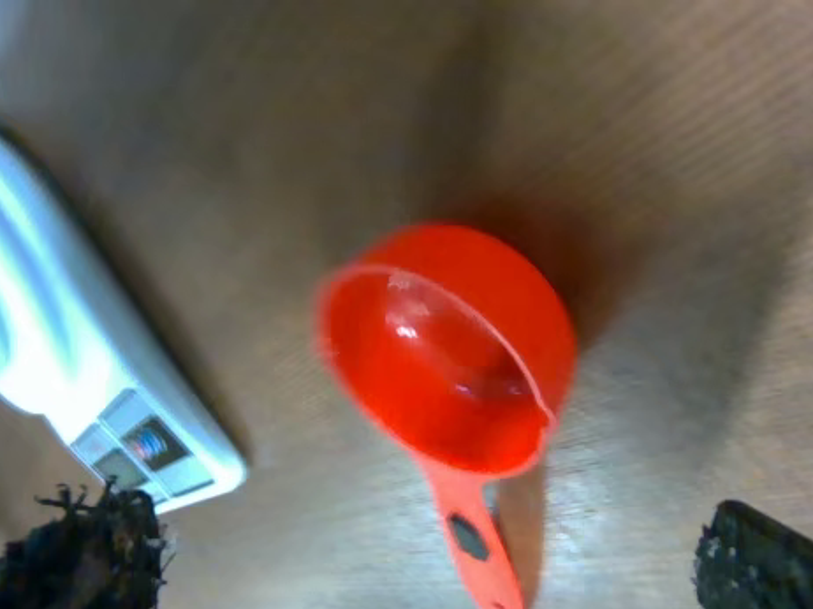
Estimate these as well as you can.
The gap between the jaw tips and the scale seen at (11, 319) is about 24cm.
Distance from the fingertips to the orange scoop seen at (446, 328): 6cm.
